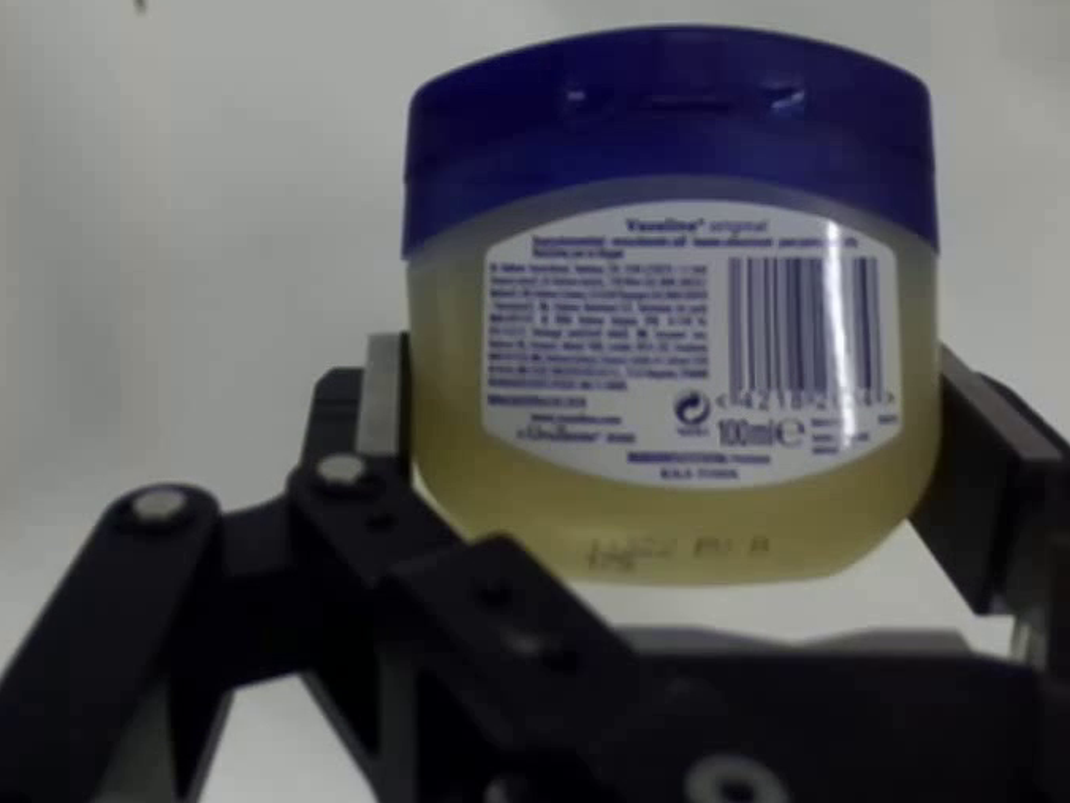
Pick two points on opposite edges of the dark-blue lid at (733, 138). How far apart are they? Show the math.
Physical size ≈ 6.9 cm
Edges: (405, 145), (930, 134)
Size in pixels = √((930 - 405)² + (145 - 134)²) = 525 px
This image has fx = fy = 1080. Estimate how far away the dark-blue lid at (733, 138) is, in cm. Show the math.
Depth = focal length · physical size / size in pixels = 1080 · 6.9 / 525 = 14.2 cm
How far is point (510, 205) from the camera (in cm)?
13.6
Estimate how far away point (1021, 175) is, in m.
0.227
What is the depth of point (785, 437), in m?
0.129
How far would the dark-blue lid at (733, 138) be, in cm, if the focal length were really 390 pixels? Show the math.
Depth = focal length · physical size / size in pixels = 390 · 6.9 / 525 = 5.1 cm
